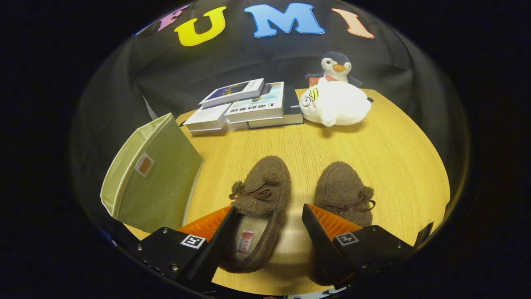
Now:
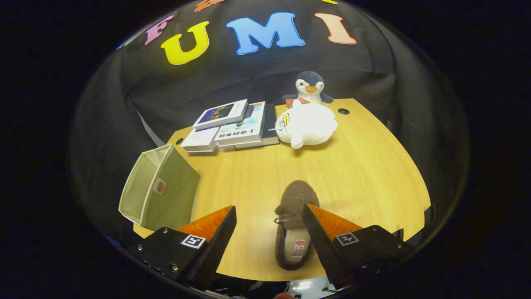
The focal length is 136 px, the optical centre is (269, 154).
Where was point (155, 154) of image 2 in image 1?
[150, 128]
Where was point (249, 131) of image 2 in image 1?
[269, 105]
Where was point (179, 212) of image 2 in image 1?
[169, 204]
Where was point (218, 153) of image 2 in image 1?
[227, 133]
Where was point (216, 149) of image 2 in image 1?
[226, 127]
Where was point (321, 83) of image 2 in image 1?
[349, 63]
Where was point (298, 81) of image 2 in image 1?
[325, 59]
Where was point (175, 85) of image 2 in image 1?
[185, 66]
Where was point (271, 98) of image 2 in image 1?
[290, 81]
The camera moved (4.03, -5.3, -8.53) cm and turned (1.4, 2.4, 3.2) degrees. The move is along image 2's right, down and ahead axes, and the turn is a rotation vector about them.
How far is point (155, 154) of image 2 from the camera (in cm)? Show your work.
Match in image 1: (150, 128)
Lens distortion: too large to triangulate
Depth ≈ 32.8 cm
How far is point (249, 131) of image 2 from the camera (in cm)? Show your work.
Match in image 1: (269, 105)
Lens distortion: too large to triangulate
Depth ≈ 42.7 cm
